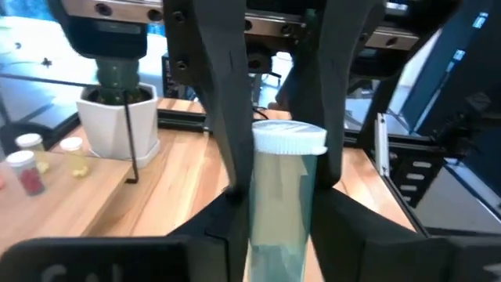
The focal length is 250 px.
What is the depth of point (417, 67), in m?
2.875
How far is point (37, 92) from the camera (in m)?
2.615
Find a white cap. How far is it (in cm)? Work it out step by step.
Pixel: (284, 137)
Edges: (254, 137), (326, 137)
Apparent size = 326 − 254 = 72 px
True size ≈ 2.4 cm
Distance = focal length × true size ÷ apparent size = 250 × 2.4 ÷ 72 = 8.3 cm
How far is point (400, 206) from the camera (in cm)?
50.1
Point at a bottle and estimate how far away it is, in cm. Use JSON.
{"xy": [28, 141], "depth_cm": 36.9}
